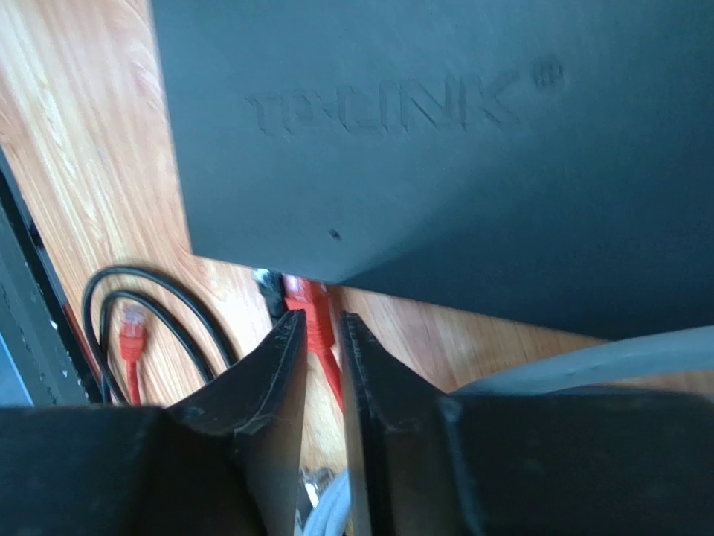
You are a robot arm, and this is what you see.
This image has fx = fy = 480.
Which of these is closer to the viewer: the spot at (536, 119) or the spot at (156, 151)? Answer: the spot at (536, 119)
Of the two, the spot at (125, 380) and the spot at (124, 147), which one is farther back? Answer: the spot at (125, 380)
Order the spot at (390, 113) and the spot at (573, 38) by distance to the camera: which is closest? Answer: the spot at (573, 38)
